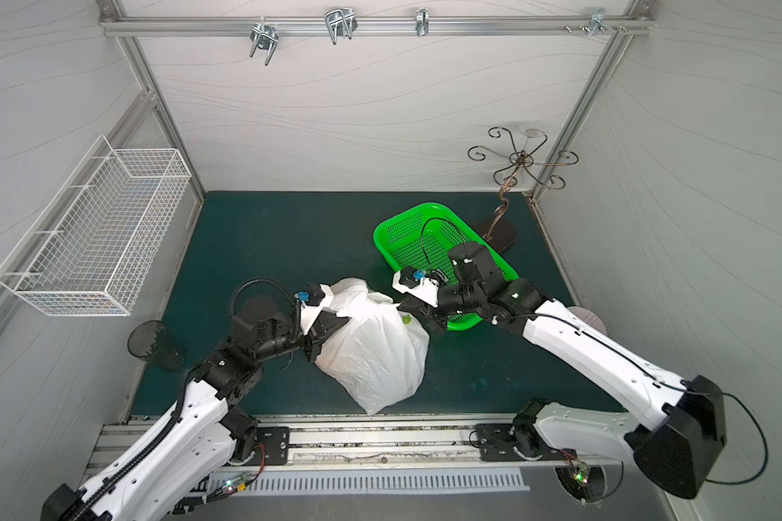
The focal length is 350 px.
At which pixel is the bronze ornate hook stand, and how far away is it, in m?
(497, 231), 1.072 m
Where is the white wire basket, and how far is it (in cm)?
(89, 251), 69.2 cm
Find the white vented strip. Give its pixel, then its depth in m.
(518, 480), 0.715 m
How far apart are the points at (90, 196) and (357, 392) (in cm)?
68.4
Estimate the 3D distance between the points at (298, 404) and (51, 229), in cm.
59.9
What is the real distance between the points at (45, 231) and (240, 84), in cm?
56.4
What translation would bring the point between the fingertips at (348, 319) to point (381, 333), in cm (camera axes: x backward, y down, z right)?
2.2, 2.3, 6.4
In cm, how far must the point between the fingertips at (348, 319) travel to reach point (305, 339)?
10.5
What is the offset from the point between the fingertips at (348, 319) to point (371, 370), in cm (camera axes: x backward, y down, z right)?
-3.1, 11.6, 4.8
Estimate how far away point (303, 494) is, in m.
0.701
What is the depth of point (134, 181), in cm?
82.1
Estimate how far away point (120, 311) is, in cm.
59.5
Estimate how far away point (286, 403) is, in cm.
80.8
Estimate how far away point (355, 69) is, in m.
0.934
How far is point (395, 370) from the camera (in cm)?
72.4
